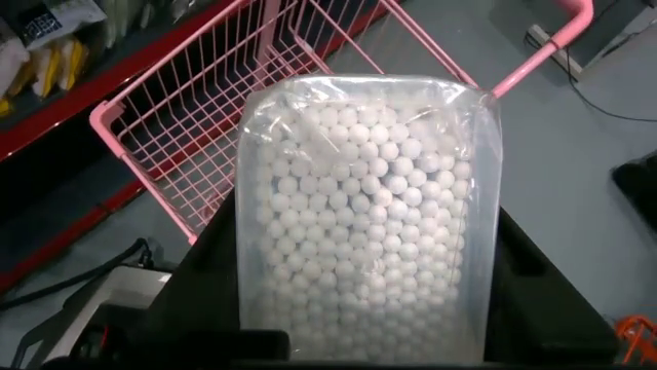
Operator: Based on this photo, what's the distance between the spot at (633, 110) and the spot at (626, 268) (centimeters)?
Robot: 71.4
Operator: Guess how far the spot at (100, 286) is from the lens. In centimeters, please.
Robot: 87.2
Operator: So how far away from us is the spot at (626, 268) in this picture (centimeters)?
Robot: 135.4
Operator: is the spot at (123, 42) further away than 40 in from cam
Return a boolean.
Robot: false
